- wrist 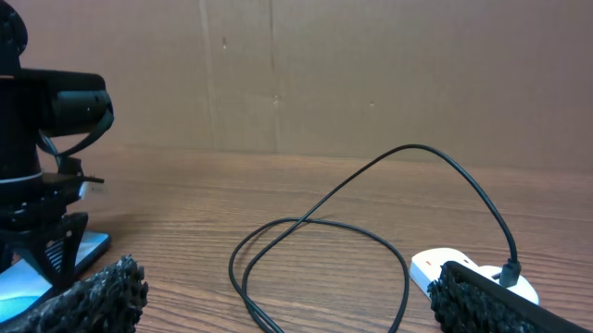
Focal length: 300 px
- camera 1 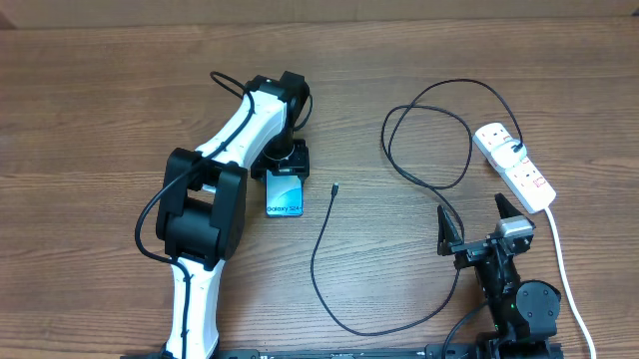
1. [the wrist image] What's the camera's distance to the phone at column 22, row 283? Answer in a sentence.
In camera coordinates, the phone at column 22, row 283 has a depth of 316mm.
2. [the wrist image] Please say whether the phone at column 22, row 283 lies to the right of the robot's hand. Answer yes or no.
no
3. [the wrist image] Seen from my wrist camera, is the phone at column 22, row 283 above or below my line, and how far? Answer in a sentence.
In the gripper frame, the vertical correction needed to align with the phone at column 22, row 283 is 174mm down.
